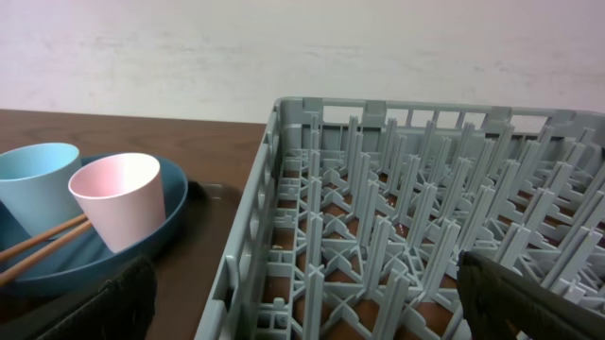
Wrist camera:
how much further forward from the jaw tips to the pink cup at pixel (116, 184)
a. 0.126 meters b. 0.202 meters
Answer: b
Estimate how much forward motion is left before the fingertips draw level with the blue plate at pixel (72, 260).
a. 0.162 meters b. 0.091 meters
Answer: a
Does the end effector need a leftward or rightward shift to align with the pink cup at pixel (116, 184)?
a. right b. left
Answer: b
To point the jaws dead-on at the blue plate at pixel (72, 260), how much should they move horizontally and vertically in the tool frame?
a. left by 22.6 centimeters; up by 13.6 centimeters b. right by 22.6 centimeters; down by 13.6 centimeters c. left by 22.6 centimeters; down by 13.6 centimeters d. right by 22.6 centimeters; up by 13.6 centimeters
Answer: c
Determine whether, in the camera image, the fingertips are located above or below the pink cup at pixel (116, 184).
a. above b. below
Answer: b
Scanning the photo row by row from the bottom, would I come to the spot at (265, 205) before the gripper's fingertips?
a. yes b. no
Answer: b
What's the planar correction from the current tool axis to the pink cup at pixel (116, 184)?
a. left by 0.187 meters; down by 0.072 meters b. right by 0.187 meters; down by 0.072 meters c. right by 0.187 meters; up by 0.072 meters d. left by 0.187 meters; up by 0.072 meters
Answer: a
